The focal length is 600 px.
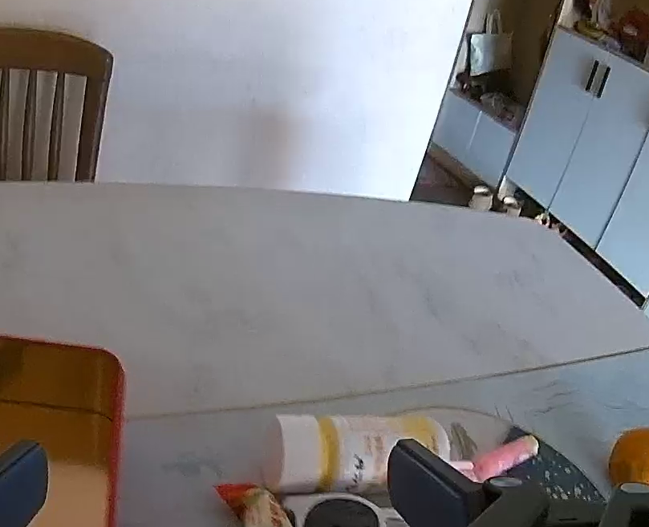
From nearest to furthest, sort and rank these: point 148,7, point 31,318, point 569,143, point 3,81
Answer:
point 31,318
point 3,81
point 148,7
point 569,143

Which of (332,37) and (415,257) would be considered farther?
(332,37)

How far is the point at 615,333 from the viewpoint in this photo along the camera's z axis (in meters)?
0.616

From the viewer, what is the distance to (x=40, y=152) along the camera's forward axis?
3.433 feet

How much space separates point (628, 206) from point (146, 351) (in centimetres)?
230.9

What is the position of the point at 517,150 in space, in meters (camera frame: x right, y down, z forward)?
(0.940, -0.545, 2.770)

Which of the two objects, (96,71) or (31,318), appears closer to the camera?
(31,318)

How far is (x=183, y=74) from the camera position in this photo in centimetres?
117.1

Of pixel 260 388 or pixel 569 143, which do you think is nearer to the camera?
pixel 260 388

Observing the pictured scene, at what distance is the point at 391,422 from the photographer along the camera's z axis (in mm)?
341

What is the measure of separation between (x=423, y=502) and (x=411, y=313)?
41.1cm

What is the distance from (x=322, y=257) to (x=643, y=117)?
83.06 inches

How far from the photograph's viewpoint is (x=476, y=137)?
9.872ft

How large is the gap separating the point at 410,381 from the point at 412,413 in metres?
0.033

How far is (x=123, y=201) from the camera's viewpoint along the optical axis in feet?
1.792

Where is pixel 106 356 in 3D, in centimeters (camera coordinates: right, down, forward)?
(-11.2, 4.8, 29.3)

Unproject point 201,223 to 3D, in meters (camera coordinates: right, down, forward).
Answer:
(-0.113, -0.038, 0.551)

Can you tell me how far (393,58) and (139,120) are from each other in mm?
604

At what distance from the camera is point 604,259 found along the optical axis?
2.356 metres

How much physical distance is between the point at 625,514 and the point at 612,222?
251.4cm

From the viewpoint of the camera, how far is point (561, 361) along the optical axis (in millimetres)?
534

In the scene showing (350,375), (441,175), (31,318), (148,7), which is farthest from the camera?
(441,175)

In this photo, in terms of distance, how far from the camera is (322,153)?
4.694 ft
